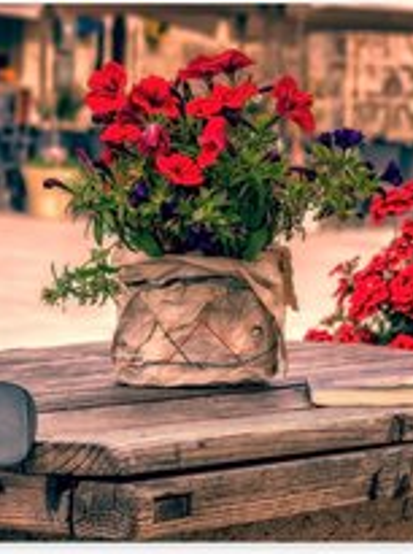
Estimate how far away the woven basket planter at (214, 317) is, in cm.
350.2
